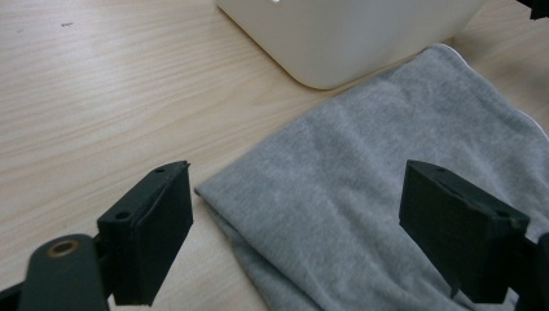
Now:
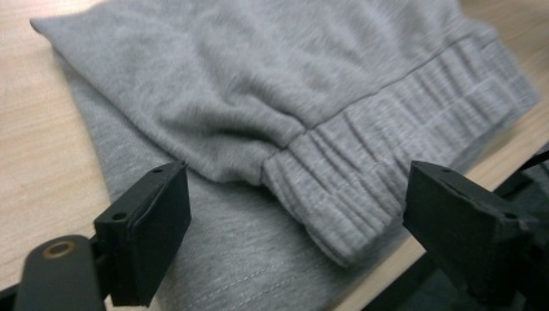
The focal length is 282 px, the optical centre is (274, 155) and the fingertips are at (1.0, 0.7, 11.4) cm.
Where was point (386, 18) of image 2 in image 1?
[490, 167]
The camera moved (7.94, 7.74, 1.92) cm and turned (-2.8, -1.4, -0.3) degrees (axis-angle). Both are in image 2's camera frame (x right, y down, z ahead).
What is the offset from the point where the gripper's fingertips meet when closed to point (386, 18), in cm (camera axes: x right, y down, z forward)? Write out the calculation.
Same point in image 1: (490, 167)
Lens distortion: small
Without the rotation = (490, 167) rotated by (2.8, 1.4, 0.3) degrees = (501, 154)
Parallax in y = 154 − 18 = 136 px
Pixels from centre = 154 − 155 = -1 px
Depth = (focal length × move down − pixels from centre × move ahead) / parallax = (282 × 7.74 − (-1) × 1.92) / 136 = (2182.68 − (-1.92)) / 136 = 2184.6 / 136 = 16.1 cm
Right of the camera = (x − centre x) × depth / focal length = (386 − 274) × 16.1 / 282 = 6.4 cm
Down from the camera = (y − centre y) × depth / focal length = (18 − 155) × 16.1 / 282 = -7.8 cm
From the fingertips = (right, down, depth) − fingertips = (6.4, -7.8, 16.1) − (1.0, 0.7, 11.4) = (5.4, -8.5, 4.7) cm
Between the fingers? no
